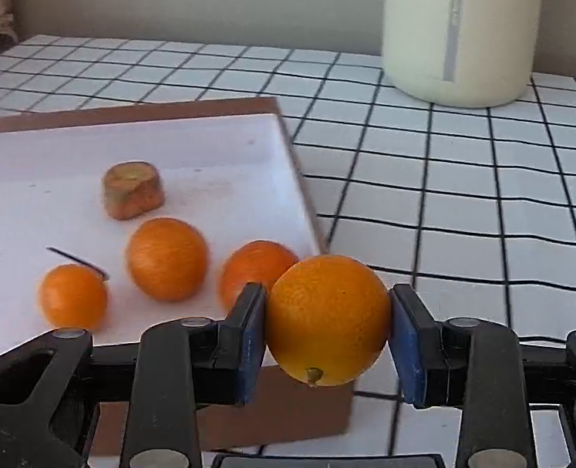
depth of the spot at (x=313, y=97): 450 mm
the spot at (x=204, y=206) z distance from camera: 326 mm
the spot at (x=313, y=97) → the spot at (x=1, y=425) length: 410 mm
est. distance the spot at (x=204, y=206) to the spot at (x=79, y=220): 73 mm
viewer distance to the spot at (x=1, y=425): 68 mm
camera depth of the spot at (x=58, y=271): 238 mm
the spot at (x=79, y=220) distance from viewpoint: 312 mm
